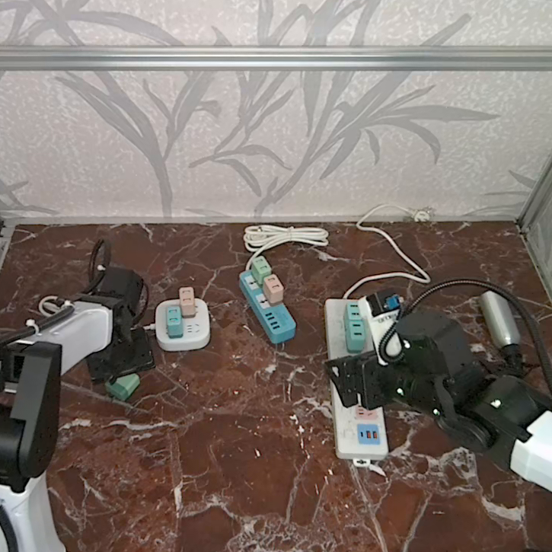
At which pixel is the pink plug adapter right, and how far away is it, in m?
(273, 288), 1.038 m
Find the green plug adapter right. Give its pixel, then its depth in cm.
(261, 269), 107.0 cm
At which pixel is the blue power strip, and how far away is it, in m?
(274, 321), 1.048 m
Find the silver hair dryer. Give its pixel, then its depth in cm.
(501, 322), 104.3 cm
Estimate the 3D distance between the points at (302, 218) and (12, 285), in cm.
64.1
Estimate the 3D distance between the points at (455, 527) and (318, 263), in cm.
54.8
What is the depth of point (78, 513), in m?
0.852
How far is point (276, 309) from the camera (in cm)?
105.9
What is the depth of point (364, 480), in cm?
88.5
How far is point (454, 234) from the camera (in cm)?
123.5
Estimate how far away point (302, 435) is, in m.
0.932
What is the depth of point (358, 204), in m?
1.269
